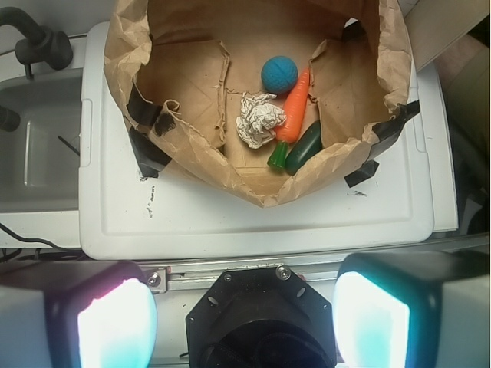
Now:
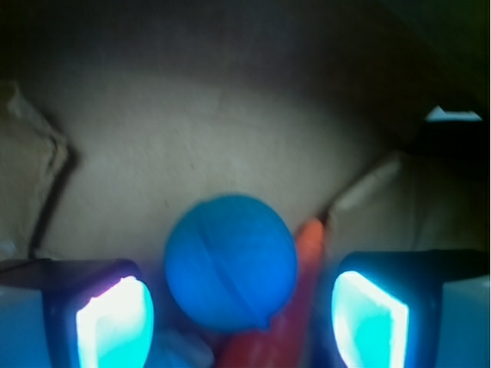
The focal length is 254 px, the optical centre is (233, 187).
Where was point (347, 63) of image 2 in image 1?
[306, 18]
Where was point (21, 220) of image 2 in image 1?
[219, 79]
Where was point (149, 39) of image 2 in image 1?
[246, 25]
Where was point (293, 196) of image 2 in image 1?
[298, 65]
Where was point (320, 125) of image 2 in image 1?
[303, 40]
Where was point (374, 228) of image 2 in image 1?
[329, 70]
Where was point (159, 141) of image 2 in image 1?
[253, 54]
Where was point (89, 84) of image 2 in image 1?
[231, 41]
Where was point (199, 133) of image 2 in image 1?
[264, 50]
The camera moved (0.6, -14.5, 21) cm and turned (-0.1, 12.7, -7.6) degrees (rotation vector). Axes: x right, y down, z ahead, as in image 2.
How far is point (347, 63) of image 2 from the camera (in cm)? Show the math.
Same point in image 1: (306, 18)
Lens distortion: too large to triangulate
Estimated depth ~ 8.7 cm
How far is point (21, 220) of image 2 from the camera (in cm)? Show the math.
Same point in image 1: (219, 79)
Lens distortion: too large to triangulate
Estimated depth ~ 7.8 cm
